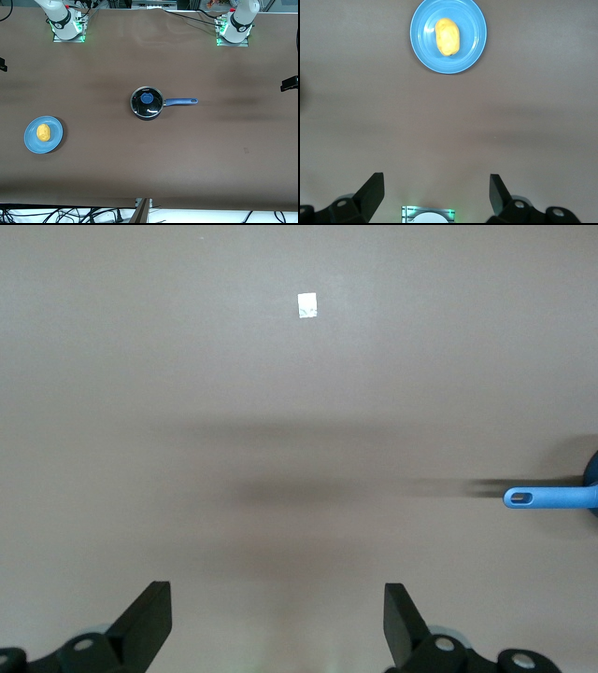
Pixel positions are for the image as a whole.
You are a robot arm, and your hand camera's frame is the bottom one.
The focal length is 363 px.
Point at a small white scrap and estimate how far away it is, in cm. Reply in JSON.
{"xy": [307, 305], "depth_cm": 49.4}
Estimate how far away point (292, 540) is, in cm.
58.4
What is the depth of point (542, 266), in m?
0.483
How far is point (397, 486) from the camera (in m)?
0.563
